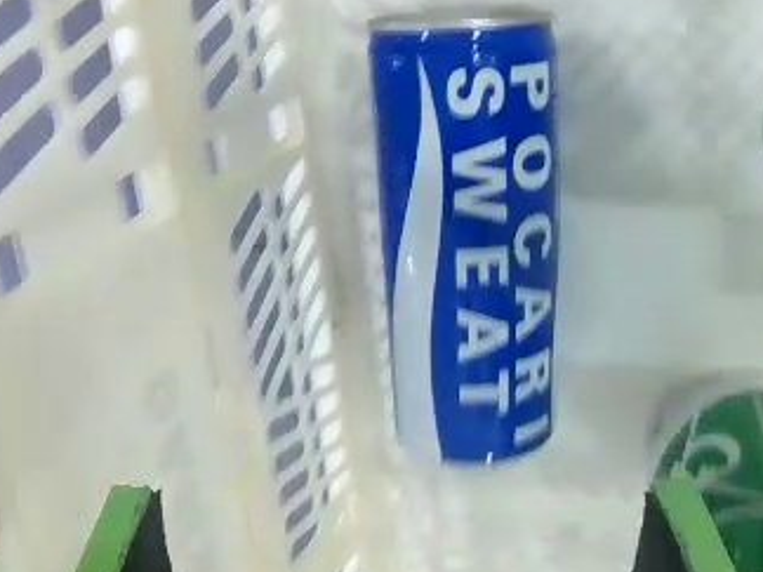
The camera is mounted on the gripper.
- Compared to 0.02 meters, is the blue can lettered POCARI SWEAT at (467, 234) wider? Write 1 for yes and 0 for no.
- 1
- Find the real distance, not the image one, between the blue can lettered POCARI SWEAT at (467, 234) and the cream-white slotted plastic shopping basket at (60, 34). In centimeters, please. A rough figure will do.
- 11 centimeters
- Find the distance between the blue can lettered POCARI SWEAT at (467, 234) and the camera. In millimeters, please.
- 206 millimeters
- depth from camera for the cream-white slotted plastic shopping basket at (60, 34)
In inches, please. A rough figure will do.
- 6 inches
